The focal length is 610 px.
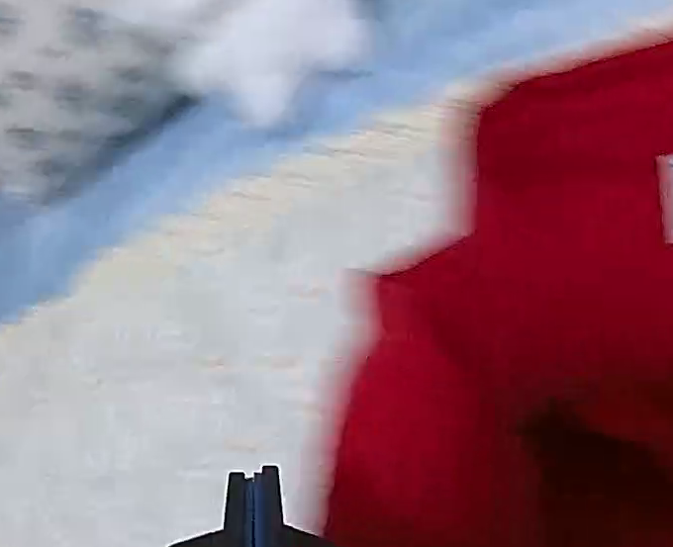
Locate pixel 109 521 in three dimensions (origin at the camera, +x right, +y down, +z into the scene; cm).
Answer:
(-12.2, 13.5, 29.4)

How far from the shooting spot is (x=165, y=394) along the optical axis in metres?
0.305

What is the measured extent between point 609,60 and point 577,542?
0.488ft

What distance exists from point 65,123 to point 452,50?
0.333 m

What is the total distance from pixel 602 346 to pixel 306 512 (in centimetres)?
12.4

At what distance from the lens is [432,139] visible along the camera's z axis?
25.9 centimetres

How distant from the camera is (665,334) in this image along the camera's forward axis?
5.38 inches

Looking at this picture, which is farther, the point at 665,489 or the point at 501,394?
the point at 501,394

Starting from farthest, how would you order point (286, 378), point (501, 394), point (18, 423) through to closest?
1. point (18, 423)
2. point (286, 378)
3. point (501, 394)

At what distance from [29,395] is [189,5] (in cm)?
30.5

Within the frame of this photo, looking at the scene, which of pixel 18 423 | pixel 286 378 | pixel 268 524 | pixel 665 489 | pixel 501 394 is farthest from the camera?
pixel 18 423

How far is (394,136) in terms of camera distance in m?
0.277

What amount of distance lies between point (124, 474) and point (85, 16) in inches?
12.23

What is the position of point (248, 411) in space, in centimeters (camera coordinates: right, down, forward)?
(-3.8, 6.1, 25.9)

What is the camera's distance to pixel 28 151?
0.490 meters

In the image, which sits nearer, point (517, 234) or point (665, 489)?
point (665, 489)

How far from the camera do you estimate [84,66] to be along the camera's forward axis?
0.411 metres

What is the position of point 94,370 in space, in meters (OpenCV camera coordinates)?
(-0.154, 0.061, 0.362)

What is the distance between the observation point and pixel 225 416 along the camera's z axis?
268 millimetres

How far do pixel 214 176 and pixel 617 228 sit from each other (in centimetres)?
26.1

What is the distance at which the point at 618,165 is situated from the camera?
166mm

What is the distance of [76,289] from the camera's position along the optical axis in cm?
41.8

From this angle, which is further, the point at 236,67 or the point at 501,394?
the point at 236,67
